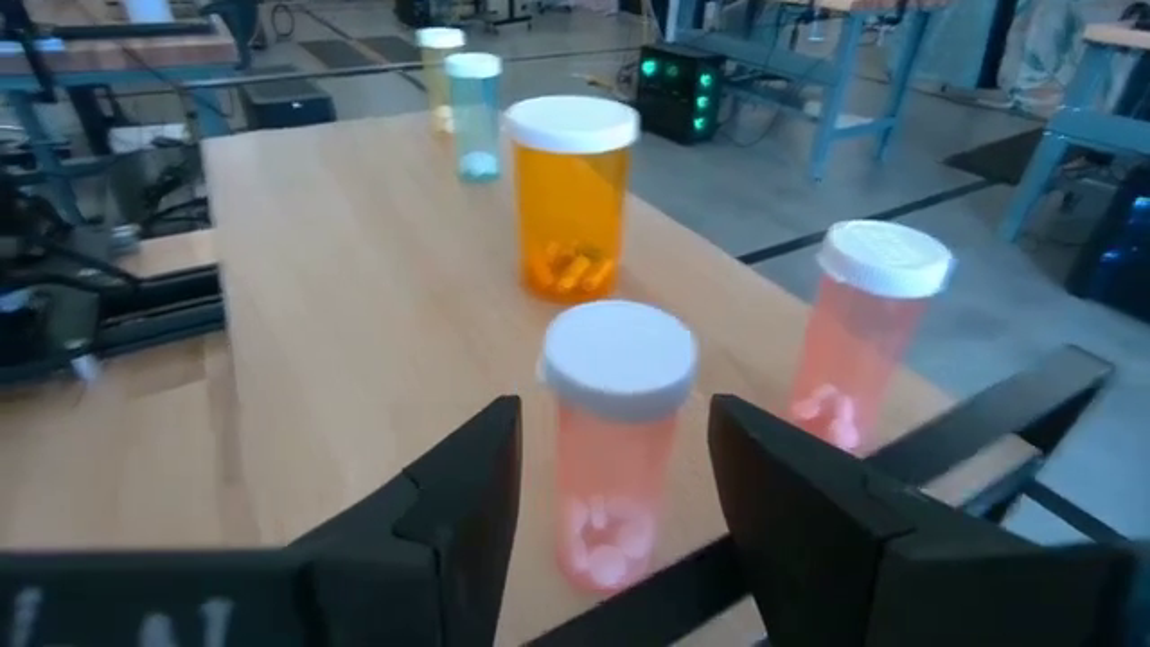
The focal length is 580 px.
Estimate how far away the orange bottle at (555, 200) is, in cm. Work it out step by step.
Actual size ≈ 4.1 cm
Endpoints: (514, 200), (624, 200)
Size in pixels = 624 − 514 = 110 px
Depth = focal length × actual size / size in pixels = 580 × 4.1 / 110 = 21.6 cm
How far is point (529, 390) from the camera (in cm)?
17.7
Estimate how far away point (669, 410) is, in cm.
9.9
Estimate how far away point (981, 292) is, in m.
2.004
